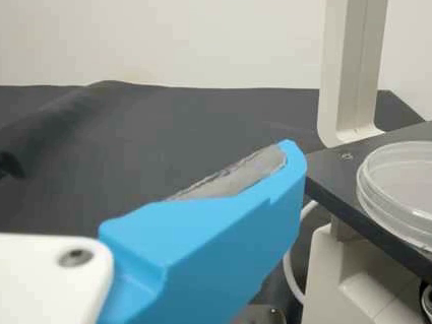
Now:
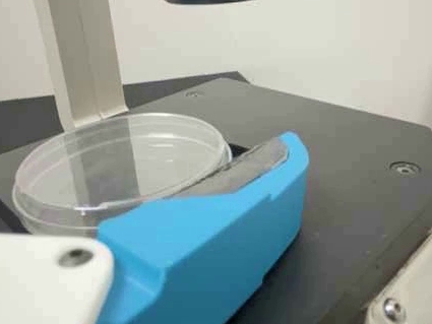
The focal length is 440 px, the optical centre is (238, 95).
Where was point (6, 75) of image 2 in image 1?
[177, 69]
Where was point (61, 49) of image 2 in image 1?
[342, 70]
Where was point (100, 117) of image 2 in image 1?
[356, 133]
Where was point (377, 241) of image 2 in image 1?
out of view
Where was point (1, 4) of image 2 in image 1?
[187, 7]
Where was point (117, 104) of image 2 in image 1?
[368, 123]
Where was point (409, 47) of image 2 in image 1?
out of view
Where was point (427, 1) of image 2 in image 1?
out of view
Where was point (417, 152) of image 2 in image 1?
out of view
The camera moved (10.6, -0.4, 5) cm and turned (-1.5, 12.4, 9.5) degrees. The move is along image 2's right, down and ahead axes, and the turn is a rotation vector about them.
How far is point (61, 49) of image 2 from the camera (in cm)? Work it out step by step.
Match in image 1: (342, 70)
Lens distortion: small
Without the rotation = (342, 70) rotated by (1.5, -12.4, -9.5) degrees = (239, 51)
Shift in x = 239 - 61 = 178 px
Pixels from centre = 239 - 238 = 1 px
Depth = (focal length * move right - pixels from centre * move ahead) / shift = (440 * 10.6 - 1 * 5) / 178 = (4664 - 5) / 178 = 4659 / 178 = 26.2 cm
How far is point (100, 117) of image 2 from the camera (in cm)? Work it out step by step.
Match in image 1: (356, 133)
Lens distortion: small
Without the rotation = (356, 133) rotated by (1.5, -12.4, -9.5) degrees = (262, 109)
Shift in x = 262 - 100 = 162 px
Pixels from centre = 262 - 238 = 24 px
Depth = (focal length * move right - pixels from centre * move ahead) / shift = (440 * 10.6 - 24 * 5) / 162 = (4664 - 120) / 162 = 4544 / 162 = 28.0 cm
